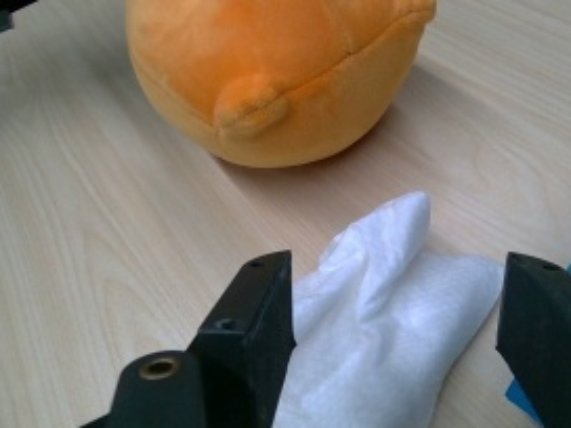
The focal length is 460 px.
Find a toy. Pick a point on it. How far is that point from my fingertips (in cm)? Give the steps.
Where the fingertips would meet: at (388, 278), depth ≈ 11.2 cm
Toy: at (269, 76), depth ≈ 17.3 cm
Ahead = object depth − fingertip depth = 17.3 − 11.2 = 6.1 cm
Right of the fingertips ≈ -4.0 cm
Down from the fingertips ≈ -7.3 cm
Straight-line distance = √(ahead² + right² + down²) = √(6.1² + (-4.0)² + (-7.3)²) = 10.3 cm
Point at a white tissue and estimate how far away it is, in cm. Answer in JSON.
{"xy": [393, 301], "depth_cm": 16.2}
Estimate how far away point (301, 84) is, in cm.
17.7
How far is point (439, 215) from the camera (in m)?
0.21
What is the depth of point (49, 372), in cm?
19.6
